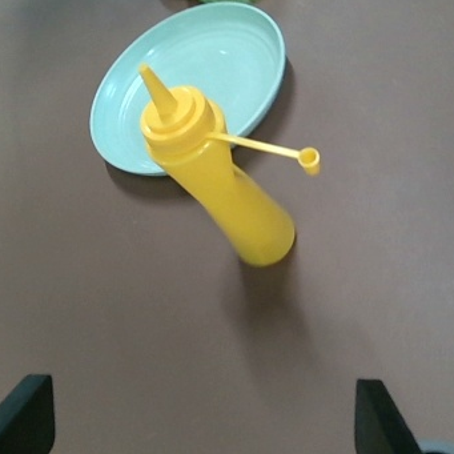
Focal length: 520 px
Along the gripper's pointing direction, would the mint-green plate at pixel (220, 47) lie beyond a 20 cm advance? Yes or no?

Yes

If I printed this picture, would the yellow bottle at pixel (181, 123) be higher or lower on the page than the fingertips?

In the picture, the yellow bottle at pixel (181, 123) appears higher than the fingertips.

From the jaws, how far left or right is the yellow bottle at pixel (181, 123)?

Best guess: 1.9 cm to the left.

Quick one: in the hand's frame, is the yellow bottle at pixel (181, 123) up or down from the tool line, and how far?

Moving 8.8 cm up aligns it.

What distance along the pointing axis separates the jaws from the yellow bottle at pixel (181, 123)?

10.8 cm.

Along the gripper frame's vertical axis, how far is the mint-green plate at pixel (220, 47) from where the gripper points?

Shift 17.0 cm up.

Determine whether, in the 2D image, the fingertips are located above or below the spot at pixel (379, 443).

The fingertips appear above the spot at pixel (379, 443) in the 2D image.

